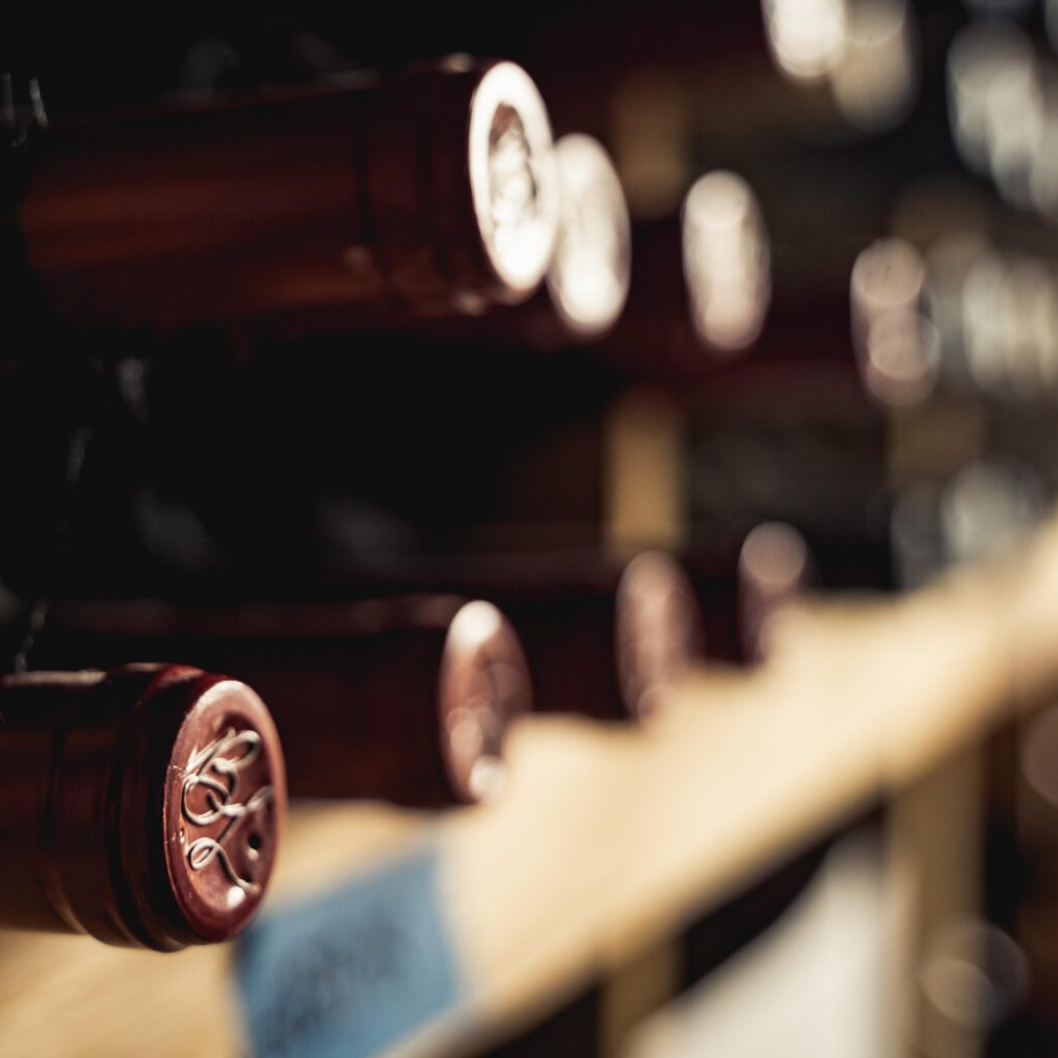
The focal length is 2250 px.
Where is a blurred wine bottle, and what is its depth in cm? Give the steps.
Pixel: (303, 203)
Edge pixels: (24, 231), (553, 176)
Apparent span = √((553 - 24)² + (231 - 176)²) = 532 px
Real span ≈ 6.1 cm
Distance from the camera = focal length · real span / apparent span = 2250 · 6.1 / 532 = 25.8 cm
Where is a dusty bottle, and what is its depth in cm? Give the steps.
Pixel: (346, 682)
Edge pixels: (51, 615), (510, 721)
Apparent span = √((510 - 51)² + (721 - 615)²) = 471 px
Real span ≈ 6.3 cm
Distance from the camera = focal length · real span / apparent span = 2250 · 6.3 / 471 = 30.1 cm
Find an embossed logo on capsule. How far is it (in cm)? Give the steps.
Pixel: (222, 801)
Edge pixels: (226, 733), (228, 878)
Apparent span = √((228 - 226)² + (878 - 733)²) = 145 px
Real span ≈ 1.5 cm
Distance from the camera = focal length · real span / apparent span = 2250 · 1.5 / 145 = 23.3 cm
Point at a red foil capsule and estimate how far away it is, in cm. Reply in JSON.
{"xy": [17, 793], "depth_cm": 23.0}
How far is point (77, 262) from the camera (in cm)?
26.8
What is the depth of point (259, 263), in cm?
25.9
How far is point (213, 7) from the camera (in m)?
0.345
